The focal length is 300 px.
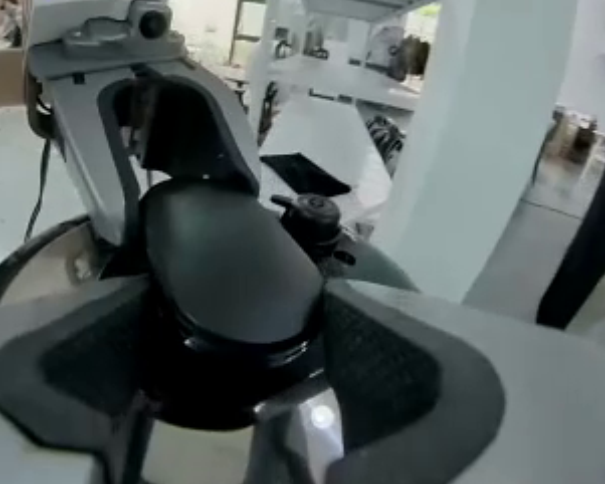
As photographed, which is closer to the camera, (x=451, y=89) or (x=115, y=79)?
(x=115, y=79)

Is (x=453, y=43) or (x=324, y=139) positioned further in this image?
(x=324, y=139)

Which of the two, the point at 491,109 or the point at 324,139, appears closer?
the point at 491,109

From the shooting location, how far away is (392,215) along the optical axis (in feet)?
2.673

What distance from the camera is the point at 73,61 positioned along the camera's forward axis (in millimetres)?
112

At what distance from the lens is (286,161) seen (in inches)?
48.03

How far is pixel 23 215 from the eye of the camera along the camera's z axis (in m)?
1.308

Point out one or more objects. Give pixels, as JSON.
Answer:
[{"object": "small black valve", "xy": [308, 217]}]

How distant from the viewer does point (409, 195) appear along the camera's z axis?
2.403ft

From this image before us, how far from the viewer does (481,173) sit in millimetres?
642

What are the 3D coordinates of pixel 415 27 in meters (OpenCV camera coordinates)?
(2.146, -3.516, 4.346)

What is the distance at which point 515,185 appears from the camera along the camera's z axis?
2.147ft

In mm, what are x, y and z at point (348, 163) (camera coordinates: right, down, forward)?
(217, -345, 1367)

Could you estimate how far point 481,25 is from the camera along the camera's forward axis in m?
0.465

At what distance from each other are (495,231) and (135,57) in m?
0.826

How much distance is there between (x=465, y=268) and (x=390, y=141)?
1.229m

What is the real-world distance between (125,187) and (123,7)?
0.380 ft

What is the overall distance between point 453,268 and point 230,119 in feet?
2.553
